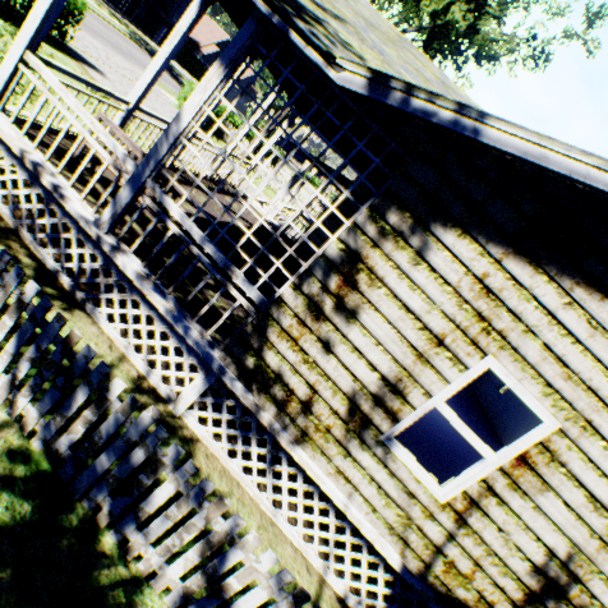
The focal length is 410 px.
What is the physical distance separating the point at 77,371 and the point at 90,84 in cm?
547

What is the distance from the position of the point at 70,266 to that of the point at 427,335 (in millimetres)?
4932

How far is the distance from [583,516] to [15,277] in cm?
629

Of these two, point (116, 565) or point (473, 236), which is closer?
point (116, 565)

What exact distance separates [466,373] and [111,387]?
371cm

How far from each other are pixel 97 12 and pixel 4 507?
3925cm

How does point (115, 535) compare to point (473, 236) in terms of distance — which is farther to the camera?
point (473, 236)

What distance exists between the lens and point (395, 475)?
16.8ft

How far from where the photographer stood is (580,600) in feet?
16.2

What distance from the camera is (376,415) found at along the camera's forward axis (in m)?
5.05

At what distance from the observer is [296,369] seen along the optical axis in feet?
16.9

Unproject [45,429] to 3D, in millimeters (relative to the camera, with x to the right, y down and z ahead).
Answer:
(-2432, 1181, 3653)

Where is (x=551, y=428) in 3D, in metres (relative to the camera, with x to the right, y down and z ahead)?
(2.63, 1.34, 4.68)

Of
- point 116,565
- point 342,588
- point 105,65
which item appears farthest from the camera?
point 105,65

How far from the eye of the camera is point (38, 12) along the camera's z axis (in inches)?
198

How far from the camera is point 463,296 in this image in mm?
4634

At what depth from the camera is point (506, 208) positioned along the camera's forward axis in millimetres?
4412

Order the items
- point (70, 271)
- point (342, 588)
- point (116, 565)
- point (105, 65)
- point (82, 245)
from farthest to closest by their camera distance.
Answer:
1. point (105, 65)
2. point (82, 245)
3. point (70, 271)
4. point (342, 588)
5. point (116, 565)

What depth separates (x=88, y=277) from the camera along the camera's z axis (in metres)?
5.64

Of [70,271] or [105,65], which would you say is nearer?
[70,271]

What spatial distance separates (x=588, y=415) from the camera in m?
4.60

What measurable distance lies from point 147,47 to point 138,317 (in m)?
43.0

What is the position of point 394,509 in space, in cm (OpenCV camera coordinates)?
(109, 252, 520)
